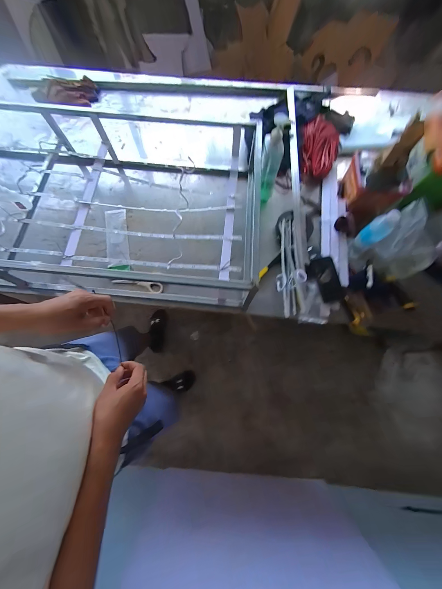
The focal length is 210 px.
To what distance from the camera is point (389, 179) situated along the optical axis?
0.75 m

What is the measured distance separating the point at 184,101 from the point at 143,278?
1.02 m

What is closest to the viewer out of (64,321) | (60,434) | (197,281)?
(60,434)

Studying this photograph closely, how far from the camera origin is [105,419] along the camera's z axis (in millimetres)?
346

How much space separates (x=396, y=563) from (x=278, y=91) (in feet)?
6.78

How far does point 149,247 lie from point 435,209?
1.08 m

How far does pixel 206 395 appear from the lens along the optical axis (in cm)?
128.5

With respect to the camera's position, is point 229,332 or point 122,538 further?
point 229,332

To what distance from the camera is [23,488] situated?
0.21 metres

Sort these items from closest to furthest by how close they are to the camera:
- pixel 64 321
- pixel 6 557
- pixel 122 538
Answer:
1. pixel 6 557
2. pixel 64 321
3. pixel 122 538

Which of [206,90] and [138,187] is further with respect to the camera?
[206,90]

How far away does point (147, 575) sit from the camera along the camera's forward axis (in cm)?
65.4

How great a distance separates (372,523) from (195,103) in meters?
2.14

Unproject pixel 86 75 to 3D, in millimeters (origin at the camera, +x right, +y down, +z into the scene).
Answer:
(-661, -1080, 1049)

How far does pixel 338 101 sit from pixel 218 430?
182.0 cm

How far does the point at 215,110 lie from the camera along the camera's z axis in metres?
1.06

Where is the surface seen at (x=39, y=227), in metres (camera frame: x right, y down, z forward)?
(-0.660, -0.244, 0.773)

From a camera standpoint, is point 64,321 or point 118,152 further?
point 118,152

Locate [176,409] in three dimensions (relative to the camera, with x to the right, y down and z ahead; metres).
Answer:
(-0.207, 0.535, 0.987)

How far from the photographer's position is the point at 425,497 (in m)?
1.13

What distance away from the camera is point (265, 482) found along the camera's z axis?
110.2cm

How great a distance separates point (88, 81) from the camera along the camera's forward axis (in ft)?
3.33

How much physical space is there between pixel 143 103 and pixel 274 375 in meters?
1.58
